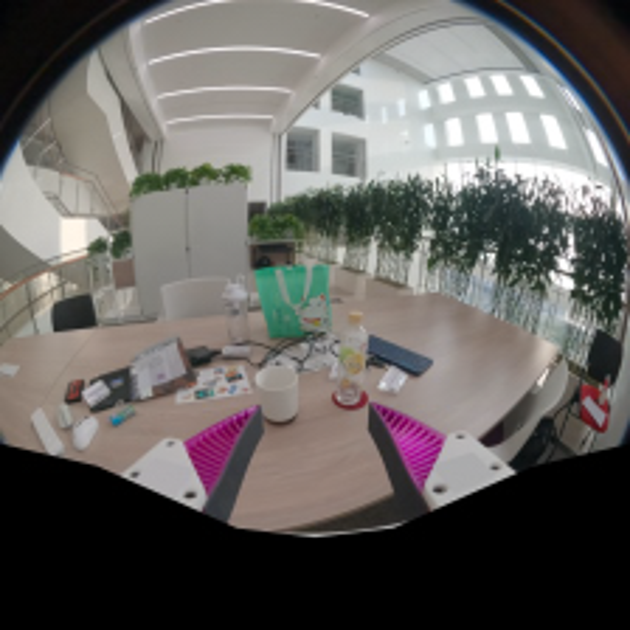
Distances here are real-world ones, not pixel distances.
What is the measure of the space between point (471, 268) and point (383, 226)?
1453mm

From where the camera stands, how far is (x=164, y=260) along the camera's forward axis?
103.32 inches

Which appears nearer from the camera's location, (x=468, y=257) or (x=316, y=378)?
(x=316, y=378)

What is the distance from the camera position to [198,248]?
108.82 inches

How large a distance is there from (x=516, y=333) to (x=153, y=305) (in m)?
3.597

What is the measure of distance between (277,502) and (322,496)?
7.5 centimetres

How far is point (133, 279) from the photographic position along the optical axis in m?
2.551

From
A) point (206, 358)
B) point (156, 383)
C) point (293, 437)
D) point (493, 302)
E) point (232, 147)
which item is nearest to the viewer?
point (293, 437)

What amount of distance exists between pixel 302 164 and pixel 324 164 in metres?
0.854

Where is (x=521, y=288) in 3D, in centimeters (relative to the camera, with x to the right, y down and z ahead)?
(190.3, -23.6, 164.4)

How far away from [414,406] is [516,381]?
40.7 centimetres

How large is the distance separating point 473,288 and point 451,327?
1.729 meters

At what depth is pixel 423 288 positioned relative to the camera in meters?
3.009

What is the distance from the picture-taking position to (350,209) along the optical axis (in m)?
3.795

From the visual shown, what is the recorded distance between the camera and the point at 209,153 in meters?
6.619

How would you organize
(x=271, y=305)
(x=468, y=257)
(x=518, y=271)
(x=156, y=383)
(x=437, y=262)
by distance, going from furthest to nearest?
1. (x=437, y=262)
2. (x=468, y=257)
3. (x=518, y=271)
4. (x=271, y=305)
5. (x=156, y=383)

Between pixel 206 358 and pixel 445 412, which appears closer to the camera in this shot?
pixel 445 412

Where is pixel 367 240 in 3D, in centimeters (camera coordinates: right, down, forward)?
(80.8, -114.7, 367.5)

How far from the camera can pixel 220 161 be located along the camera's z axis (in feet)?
22.550

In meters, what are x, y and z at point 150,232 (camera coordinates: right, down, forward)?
(-2.060, -1.023, 2.437)

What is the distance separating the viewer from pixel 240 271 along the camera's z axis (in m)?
3.042

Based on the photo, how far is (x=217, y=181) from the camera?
2.726 metres

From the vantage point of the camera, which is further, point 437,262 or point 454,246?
point 437,262
